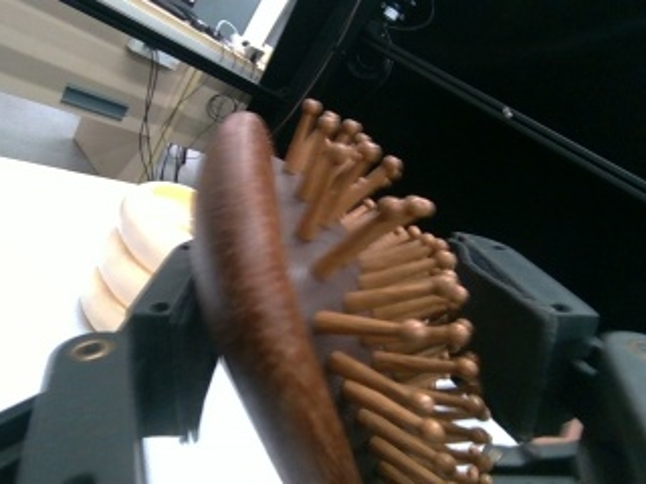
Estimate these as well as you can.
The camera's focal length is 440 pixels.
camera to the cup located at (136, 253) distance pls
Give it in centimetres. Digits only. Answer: 26.0
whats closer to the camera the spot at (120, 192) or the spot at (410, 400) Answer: spot at (410, 400)
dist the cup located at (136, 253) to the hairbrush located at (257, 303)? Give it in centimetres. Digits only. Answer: 21.7
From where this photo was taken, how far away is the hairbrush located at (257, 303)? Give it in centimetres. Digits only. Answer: 6.9
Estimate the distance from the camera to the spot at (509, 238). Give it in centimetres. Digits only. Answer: 126.0
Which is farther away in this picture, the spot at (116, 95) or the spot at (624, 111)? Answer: spot at (116, 95)
